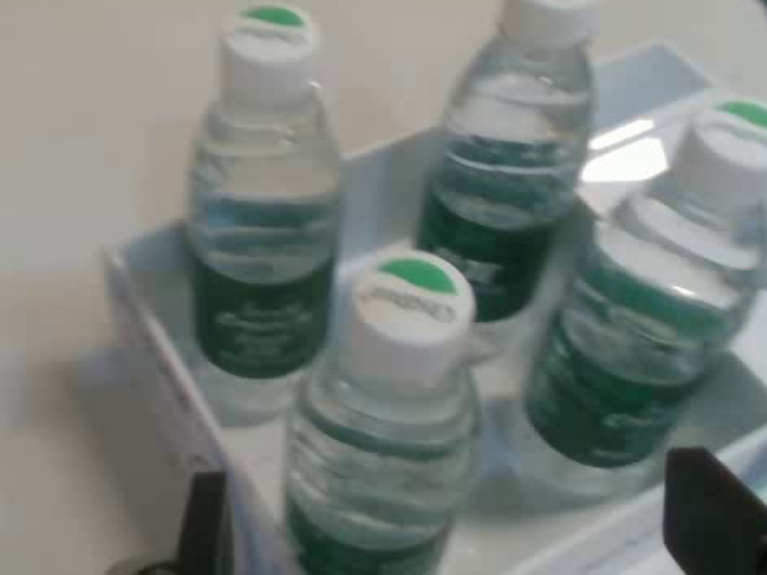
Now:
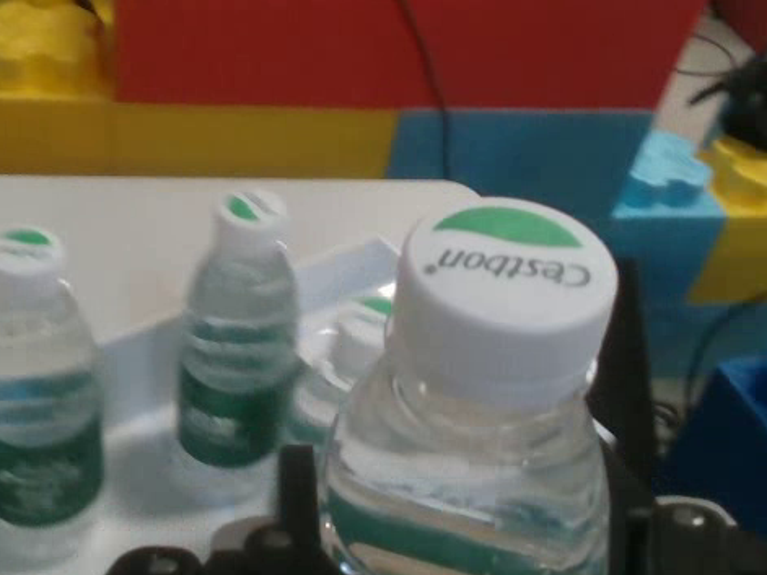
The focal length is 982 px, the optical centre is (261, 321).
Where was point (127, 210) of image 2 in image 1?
[334, 14]
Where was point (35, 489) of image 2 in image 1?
[260, 335]
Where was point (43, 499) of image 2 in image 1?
[268, 347]
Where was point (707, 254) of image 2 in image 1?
out of view
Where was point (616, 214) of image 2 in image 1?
out of view
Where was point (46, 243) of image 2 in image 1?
[299, 24]
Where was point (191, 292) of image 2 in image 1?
[450, 100]
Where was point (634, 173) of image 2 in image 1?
out of view
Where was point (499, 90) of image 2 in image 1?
out of view
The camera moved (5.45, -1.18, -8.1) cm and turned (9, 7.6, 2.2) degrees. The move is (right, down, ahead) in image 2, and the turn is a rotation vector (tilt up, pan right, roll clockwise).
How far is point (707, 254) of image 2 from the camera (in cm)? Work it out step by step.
Match in image 1: out of view, so can't triangulate
Depth by eye ≈ 128.2 cm
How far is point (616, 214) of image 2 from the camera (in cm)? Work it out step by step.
Match in image 1: out of view, so can't triangulate
Depth by eye ≈ 121.8 cm
